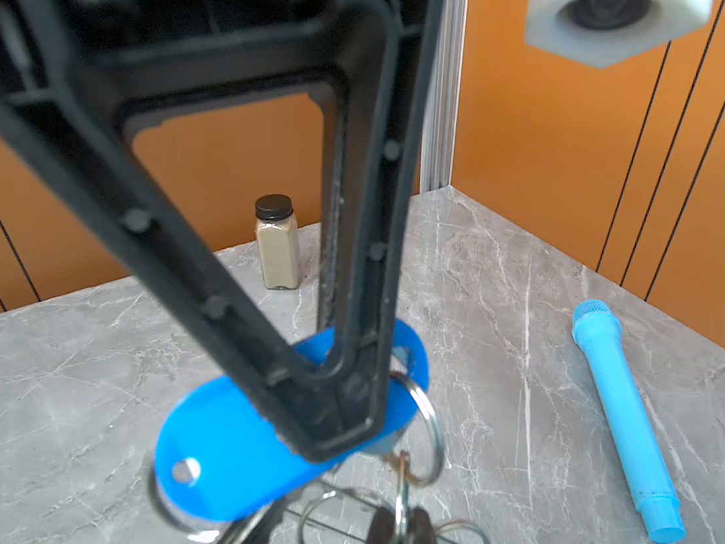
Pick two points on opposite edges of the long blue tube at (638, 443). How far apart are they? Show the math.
Actual size ≈ 22.4 cm
Edges: (586, 301), (674, 542)
Apparent size = sqrt((674 - 586)^2 + (542 - 301)^2) = 257 px
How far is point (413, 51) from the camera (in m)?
0.064
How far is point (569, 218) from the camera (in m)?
0.637
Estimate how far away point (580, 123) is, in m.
0.581
